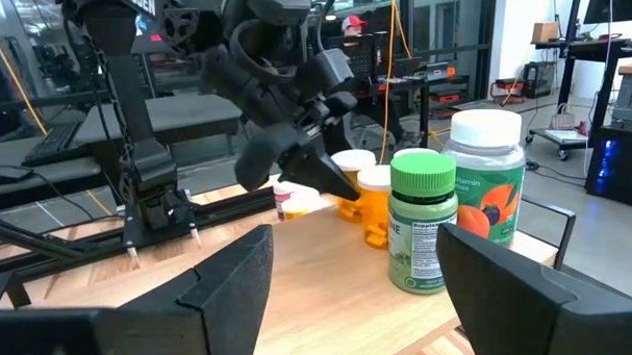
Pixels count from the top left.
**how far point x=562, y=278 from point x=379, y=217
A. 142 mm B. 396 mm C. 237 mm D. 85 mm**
C.

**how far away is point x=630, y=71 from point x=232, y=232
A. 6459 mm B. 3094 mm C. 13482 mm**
B.

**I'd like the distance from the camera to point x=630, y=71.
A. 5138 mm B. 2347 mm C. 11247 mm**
B.

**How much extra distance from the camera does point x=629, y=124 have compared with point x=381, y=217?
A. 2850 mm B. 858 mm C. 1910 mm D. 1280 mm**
C.

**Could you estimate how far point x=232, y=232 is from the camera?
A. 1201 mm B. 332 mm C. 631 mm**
C.

